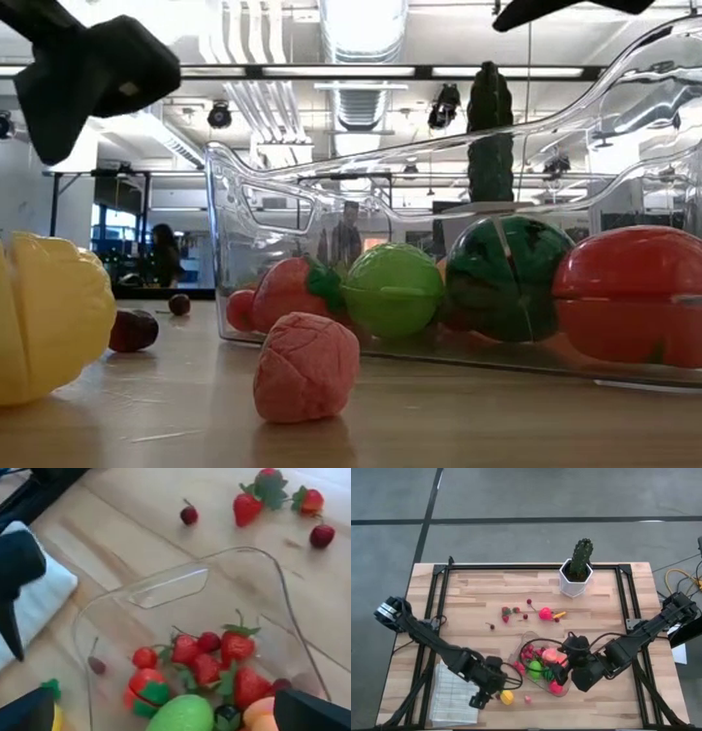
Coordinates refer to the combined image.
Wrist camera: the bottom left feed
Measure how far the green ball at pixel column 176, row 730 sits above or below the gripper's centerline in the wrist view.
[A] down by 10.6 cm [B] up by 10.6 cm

[A] down by 10.6 cm

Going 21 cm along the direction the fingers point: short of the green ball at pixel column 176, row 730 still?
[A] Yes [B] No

[B] No

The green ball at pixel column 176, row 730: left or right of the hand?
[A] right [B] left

[A] right

